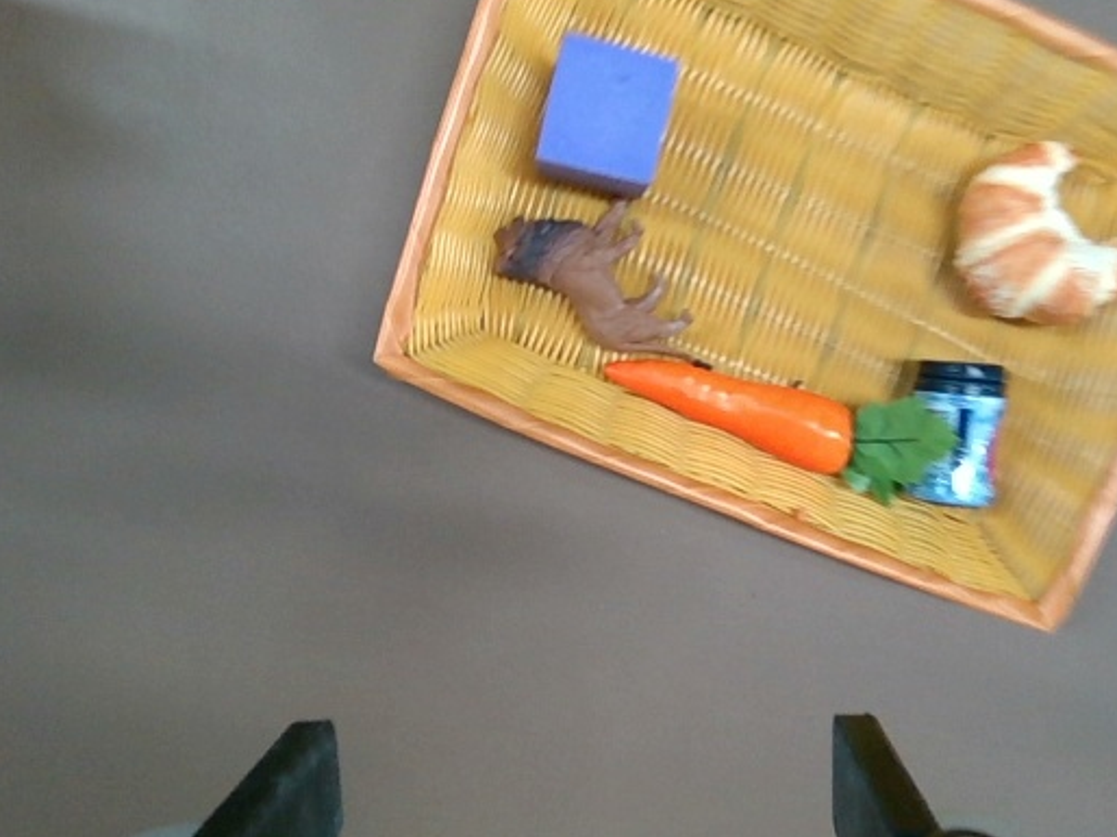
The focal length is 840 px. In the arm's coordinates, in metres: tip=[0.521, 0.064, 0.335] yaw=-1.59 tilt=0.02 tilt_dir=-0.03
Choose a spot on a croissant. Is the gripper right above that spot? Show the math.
Croissant: pixel (1026, 261)
Where the gripper would land: (619, 470)
Offset right in the image ~ 0.217 m
Offset up in the image ~ 0.115 m
Image right, in the arm's axes = (cos(yaw), sin(yaw)) = (cos(-1.59), sin(-1.59)) = (-0.019, -1.000)
Image up, in the arm's axes = (-sin(yaw), cos(yaw)) = (1.000, -0.019)
Move = offset right * image right + offset up * image up = 0.217 * (-0.019, -1.000) + 0.115 * (1.000, -0.019) = (0.111, -0.219) m
New position = tip + move = (0.521, 0.064) + (0.111, -0.219) = (0.632, -0.155) m
Length of the move = sqrt(0.111**2 + (-0.219)**2) = 0.246 m
Lined up (within 0.02 m)? 0.246 >= 0.02, so no
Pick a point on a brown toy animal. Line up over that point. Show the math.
Brown toy animal: pixel (568, 257)
Where the gripper would land: (619, 470)
Offset right in the image ~ -0.025 m
Offset up in the image ~ 0.120 m
Image right, in the arm's axes = (cos(yaw), sin(yaw)) = (cos(-1.59), sin(-1.59)) = (-0.019, -1.000)
Image up, in the arm's axes = (-sin(yaw), cos(yaw)) = (1.000, -0.019)
Move = offset right * image right + offset up * image up = -0.025 * (-0.019, -1.000) + 0.120 * (1.000, -0.019) = (0.120, 0.023) m
New position = tip + move = (0.521, 0.064) + (0.120, 0.023) = (0.641, 0.087) m
Length of the move = sqrt(0.120**2 + 0.023**2) = 0.122 m
Lined up before the move (within 0.02 m)? 0.122 >= 0.02, so no
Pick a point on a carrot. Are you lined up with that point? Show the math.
Carrot: pixel (796, 425)
Where the gripper would land: (619, 470)
Offset right in the image ~ 0.097 m
Offset up in the image ~ 0.029 m
Image right, in the arm's axes = (cos(yaw), sin(yaw)) = (cos(-1.59), sin(-1.59)) = (-0.019, -1.000)
Image up, in the arm's axes = (-sin(yaw), cos(yaw)) = (1.000, -0.019)
Move = offset right * image right + offset up * image up = 0.097 * (-0.019, -1.000) + 0.029 * (1.000, -0.019) = (0.027, -0.098) m
New position = tip + move = (0.521, 0.064) + (0.027, -0.098) = (0.548, -0.034) m
Length of the move = sqrt(0.027**2 + (-0.098)**2) = 0.102 m
Lined up (within 0.02 m)? 0.102 >= 0.02, so no
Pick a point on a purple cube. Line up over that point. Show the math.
Purple cube: pixel (611, 94)
Where the gripper would land: (619, 470)
Offset right in the image ~ -0.001 m
Offset up in the image ~ 0.196 m
Image right, in the arm's axes = (cos(yaw), sin(yaw)) = (cos(-1.59), sin(-1.59)) = (-0.019, -1.000)
Image up, in the arm's axes = (-sin(yaw), cos(yaw)) = (1.000, -0.019)
Move = offset right * image right + offset up * image up = -0.001 * (-0.019, -1.000) + 0.196 * (1.000, -0.019) = (0.196, -0.003) m
New position = tip + move = (0.521, 0.064) + (0.196, -0.003) = (0.717, 0.061) m
Length of the move = sqrt(0.196**2 + (-0.003)**2) = 0.196 m
Lined up before the move (within 0.02 m)? 0.196 >= 0.02, so no
